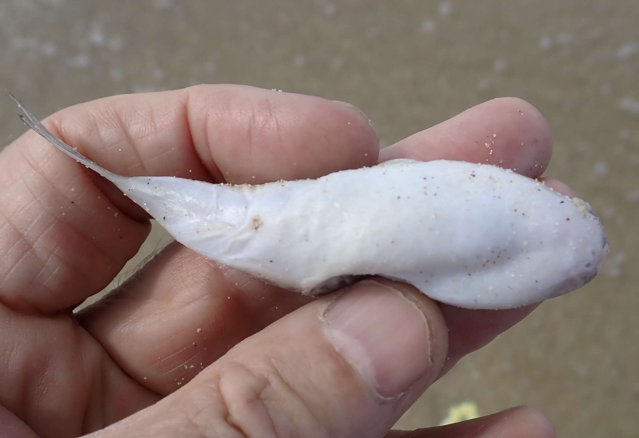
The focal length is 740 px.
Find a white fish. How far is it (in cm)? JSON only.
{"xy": [385, 228], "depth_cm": 11.2}
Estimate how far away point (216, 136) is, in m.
0.131
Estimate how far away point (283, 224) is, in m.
0.115
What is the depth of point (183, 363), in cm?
13.5
